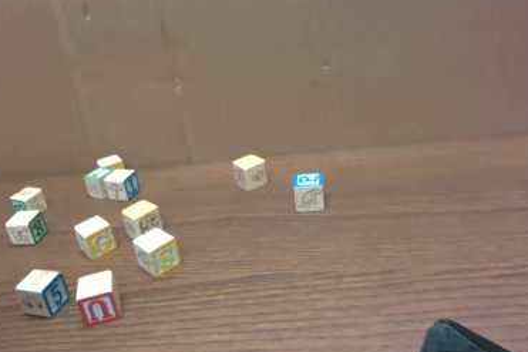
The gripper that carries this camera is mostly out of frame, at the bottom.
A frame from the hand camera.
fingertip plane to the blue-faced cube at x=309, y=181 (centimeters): 36
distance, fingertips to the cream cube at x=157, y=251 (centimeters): 33
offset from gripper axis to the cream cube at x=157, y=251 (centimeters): left 4, down 17
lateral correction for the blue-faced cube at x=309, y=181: right
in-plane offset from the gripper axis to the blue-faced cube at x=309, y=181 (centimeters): right 11, down 14
